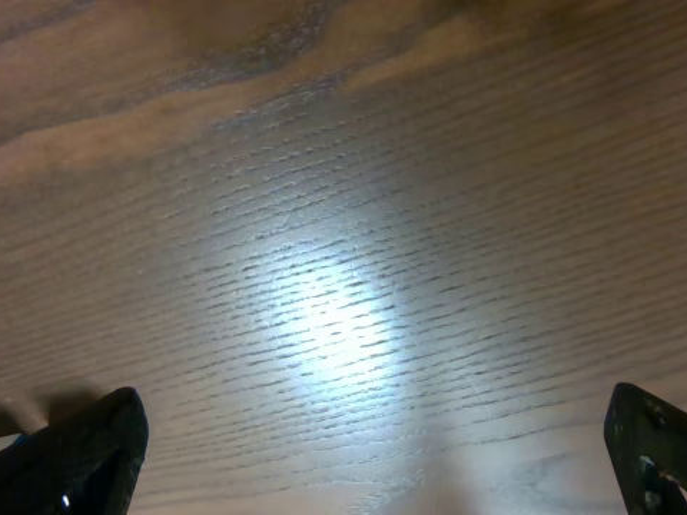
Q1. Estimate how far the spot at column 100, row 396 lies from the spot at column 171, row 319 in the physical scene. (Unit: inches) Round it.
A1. 2 inches

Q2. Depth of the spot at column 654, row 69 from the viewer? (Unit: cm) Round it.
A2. 14 centimeters

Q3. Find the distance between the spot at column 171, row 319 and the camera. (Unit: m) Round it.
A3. 0.19 meters

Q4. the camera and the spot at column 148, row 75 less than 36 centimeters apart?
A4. Yes

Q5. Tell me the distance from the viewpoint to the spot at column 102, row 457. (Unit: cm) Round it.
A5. 8 centimeters

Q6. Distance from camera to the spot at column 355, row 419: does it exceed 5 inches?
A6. Yes

